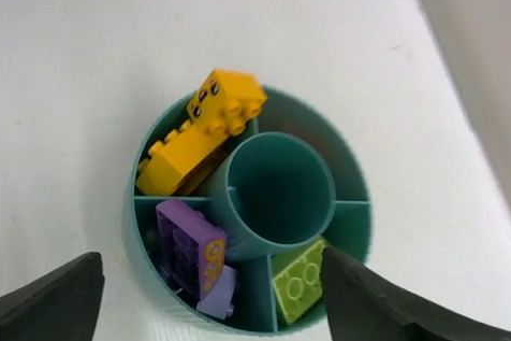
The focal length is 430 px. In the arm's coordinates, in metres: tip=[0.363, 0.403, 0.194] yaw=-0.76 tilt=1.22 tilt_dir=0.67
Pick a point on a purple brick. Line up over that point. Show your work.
Purple brick: at (192, 244)
Spot straight below the gripper: (165, 287)
Offset right in the picture ~ 0.009 m
Offset up in the picture ~ 0.018 m
Picture right, in the arm's axes = (cos(yaw), sin(yaw)) = (cos(-0.76), sin(-0.76)) = (0.725, -0.689)
Picture up, in the arm's axes = (-sin(yaw), cos(yaw)) = (0.689, 0.725)
Move = offset right * picture right + offset up * picture up = 0.009 * (0.725, -0.689) + 0.018 * (0.689, 0.725) = (0.019, 0.007) m
Goal = tip + move = (0.363, 0.403) + (0.019, 0.007) = (0.382, 0.410) m
Length of the move = sqrt(0.019**2 + 0.007**2) = 0.02025 m
Lined up already (within 0.02 m)? 0.02025 >= 0.02, so no
